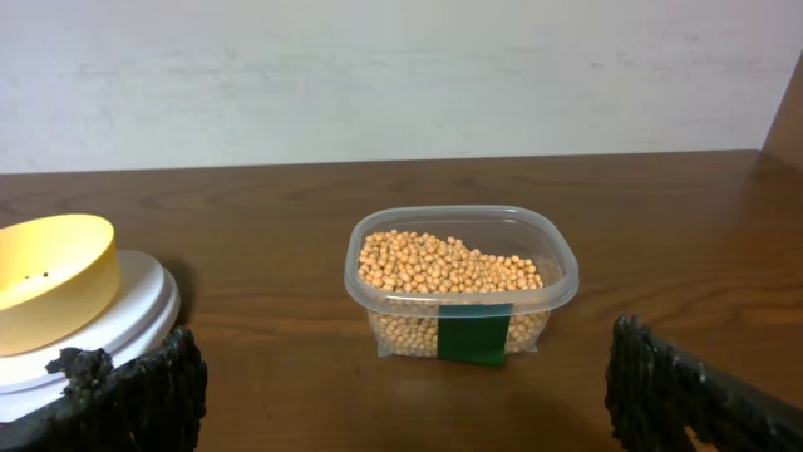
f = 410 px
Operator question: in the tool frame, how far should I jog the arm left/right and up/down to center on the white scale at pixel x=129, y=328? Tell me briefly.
It's 189 millimeters left and 113 millimeters down.
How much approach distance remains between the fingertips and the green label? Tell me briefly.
Around 142 millimeters to go.
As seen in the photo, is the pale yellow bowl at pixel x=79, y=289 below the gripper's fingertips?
No.
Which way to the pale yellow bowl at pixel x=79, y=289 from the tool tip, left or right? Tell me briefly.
From what I can see, left.
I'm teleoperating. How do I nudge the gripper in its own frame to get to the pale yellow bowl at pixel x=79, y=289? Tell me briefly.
It's 208 millimeters left, 76 millimeters down and 147 millimeters forward.
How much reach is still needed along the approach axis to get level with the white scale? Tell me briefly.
I'd say 154 millimeters.
